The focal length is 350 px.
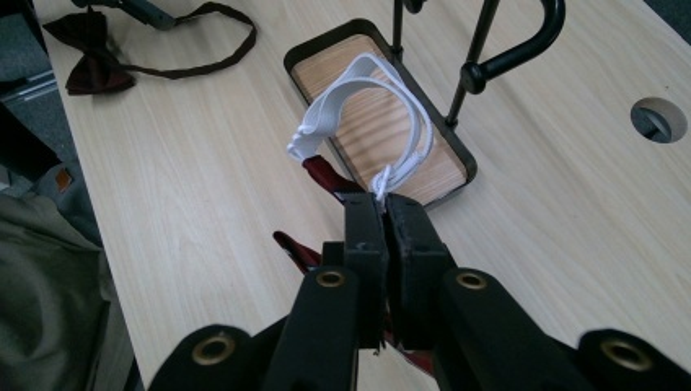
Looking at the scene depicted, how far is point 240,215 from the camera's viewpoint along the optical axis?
1.064 feet

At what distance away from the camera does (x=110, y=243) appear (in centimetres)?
32.2

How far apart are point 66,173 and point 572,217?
0.546 meters

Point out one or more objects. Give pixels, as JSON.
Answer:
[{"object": "red bow tie", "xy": [323, 175]}]

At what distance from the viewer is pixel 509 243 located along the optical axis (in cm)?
30.7

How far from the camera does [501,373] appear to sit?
49 mm

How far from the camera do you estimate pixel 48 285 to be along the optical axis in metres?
0.338

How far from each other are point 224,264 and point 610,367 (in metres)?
0.300

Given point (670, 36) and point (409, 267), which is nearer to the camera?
point (409, 267)

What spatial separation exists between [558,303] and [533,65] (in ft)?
0.758

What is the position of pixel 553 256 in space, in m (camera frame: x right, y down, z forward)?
(0.179, 0.052, 0.302)

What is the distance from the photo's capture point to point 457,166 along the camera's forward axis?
31.5cm

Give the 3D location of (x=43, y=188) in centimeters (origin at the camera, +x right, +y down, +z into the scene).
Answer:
(-38.3, -1.1, 44.6)

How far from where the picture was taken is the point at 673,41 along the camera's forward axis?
0.357 meters

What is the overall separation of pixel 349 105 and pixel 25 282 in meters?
0.355

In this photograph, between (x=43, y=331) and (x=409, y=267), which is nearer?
(x=409, y=267)

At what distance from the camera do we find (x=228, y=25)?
390 millimetres

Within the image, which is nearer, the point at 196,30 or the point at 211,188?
the point at 211,188
